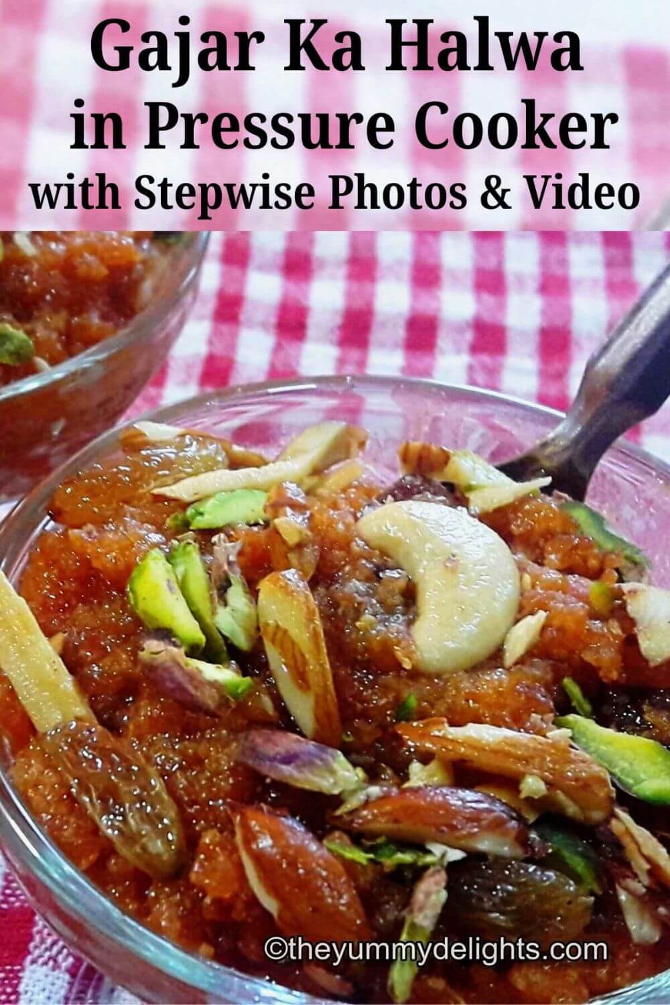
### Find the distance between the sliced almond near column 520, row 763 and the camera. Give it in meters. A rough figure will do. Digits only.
0.18

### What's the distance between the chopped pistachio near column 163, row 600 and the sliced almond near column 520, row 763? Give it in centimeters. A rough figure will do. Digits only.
4

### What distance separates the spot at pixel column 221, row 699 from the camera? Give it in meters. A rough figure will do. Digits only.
0.18

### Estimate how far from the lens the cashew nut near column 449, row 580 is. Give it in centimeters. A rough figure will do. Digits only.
19

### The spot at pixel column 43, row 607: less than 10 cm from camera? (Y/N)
N

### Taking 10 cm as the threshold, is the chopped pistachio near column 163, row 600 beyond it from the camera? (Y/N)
Y

